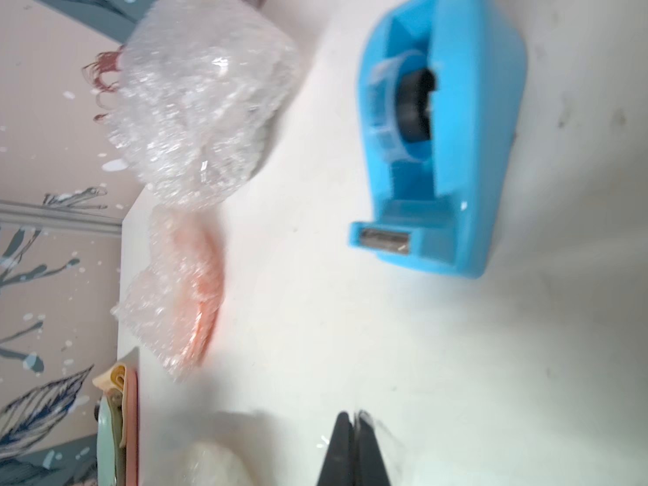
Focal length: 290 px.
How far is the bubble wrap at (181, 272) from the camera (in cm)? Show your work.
True size: about 13.4 cm
Endpoints: (150, 349), (202, 223)
Size in pixels = sqrt((202 - 150)^2 + (349 - 223)^2) = 136 px
Distance = focal length * true size / size in pixels = 290 * 13.4 / 136 = 28.6 cm
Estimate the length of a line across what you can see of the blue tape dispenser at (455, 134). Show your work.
True size: about 6.2 cm
Endpoints: (360, 116), (511, 146)
Size in pixels = sqrt((511 - 360)^2 + (146 - 116)^2) = 154 px
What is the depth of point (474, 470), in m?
0.12
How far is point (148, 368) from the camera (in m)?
0.49
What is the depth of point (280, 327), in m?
0.23
